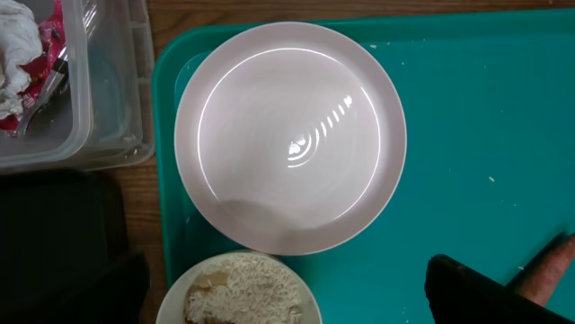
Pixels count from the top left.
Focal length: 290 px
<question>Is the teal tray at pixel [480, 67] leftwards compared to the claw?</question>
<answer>No.</answer>
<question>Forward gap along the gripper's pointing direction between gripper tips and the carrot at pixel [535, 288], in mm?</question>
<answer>105 mm.</answer>
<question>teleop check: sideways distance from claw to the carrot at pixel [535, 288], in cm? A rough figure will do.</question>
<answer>Right by 21 cm.</answer>
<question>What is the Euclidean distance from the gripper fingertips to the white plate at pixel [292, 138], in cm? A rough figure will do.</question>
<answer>17 cm.</answer>
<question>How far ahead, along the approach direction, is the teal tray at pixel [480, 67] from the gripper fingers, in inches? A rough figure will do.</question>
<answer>8 in.</answer>
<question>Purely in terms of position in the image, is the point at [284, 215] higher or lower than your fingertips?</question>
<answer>Higher.</answer>
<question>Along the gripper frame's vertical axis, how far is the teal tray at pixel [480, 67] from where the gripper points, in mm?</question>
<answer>Up by 35 mm.</answer>
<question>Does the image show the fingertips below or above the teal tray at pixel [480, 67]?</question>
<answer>Below.</answer>
